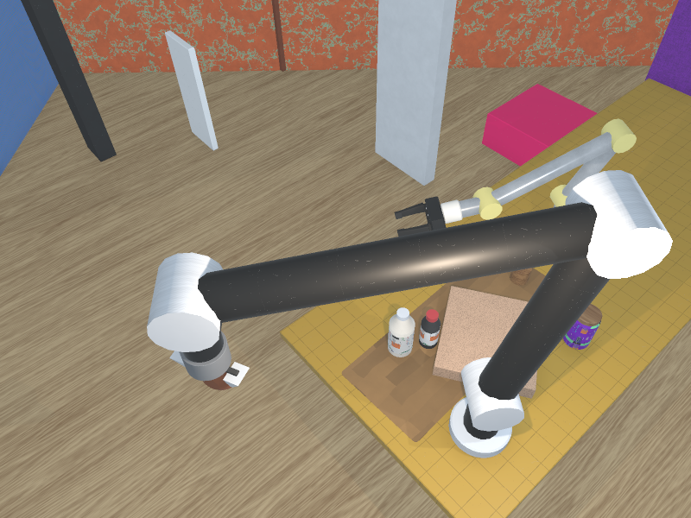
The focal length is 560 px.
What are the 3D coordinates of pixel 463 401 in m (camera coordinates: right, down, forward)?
(0.273, 0.331, 1.305)

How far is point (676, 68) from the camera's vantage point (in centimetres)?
213.5

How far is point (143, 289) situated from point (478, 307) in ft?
5.567

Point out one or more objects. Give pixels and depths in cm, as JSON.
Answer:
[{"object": "jar", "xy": [584, 328], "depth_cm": 135.7}, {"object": "bottle", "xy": [429, 330], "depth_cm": 137.8}]

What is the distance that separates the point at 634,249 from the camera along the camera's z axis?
0.755 metres

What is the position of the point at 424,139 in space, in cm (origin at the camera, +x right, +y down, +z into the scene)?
(39.3, -59.5, 280.5)

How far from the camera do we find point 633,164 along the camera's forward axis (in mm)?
1895

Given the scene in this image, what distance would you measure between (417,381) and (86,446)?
4.626ft

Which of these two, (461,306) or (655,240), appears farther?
(461,306)

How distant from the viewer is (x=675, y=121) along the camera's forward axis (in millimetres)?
2046

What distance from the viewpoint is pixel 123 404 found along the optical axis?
221.4 cm

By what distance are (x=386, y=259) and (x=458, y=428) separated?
24.80 inches

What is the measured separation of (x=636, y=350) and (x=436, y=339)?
1.656 feet

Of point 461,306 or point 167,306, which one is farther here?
point 461,306

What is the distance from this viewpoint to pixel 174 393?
224.1 centimetres

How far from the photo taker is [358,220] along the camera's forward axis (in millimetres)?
2852

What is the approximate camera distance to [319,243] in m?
2.753

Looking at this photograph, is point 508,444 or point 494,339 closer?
point 508,444
